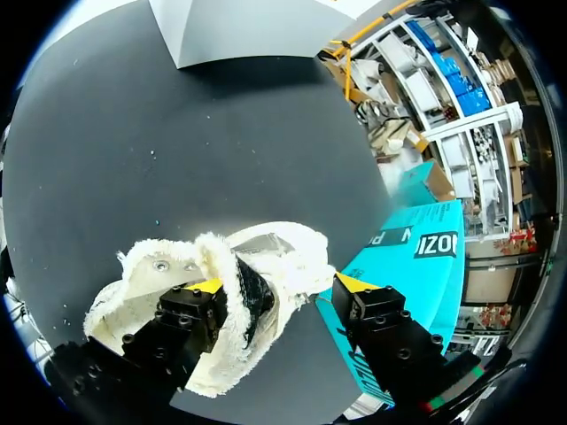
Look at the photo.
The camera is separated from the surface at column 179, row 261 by 93 mm.
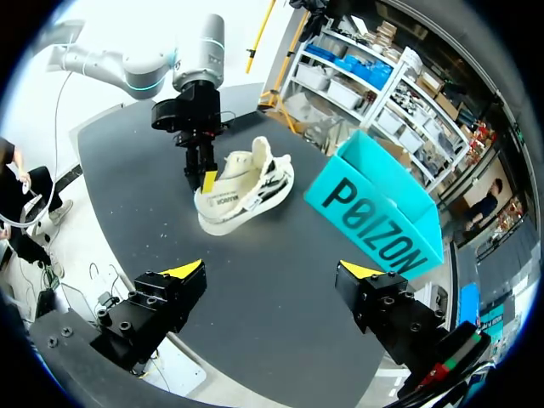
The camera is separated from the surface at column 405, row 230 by 313 mm.
